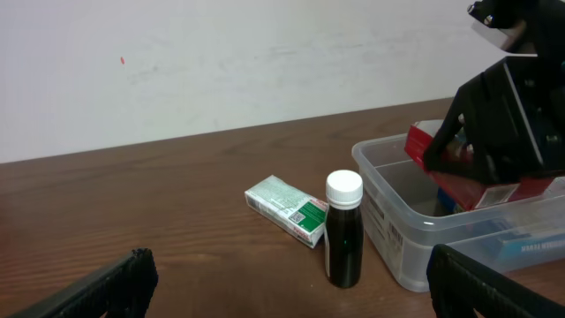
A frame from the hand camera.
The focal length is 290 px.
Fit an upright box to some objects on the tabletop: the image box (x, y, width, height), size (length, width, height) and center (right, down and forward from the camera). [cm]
dark bottle with white cap: [325, 170, 39, 118], [3.2, 3.0, 11.2], [5.3, 6.8, 25.3] cm

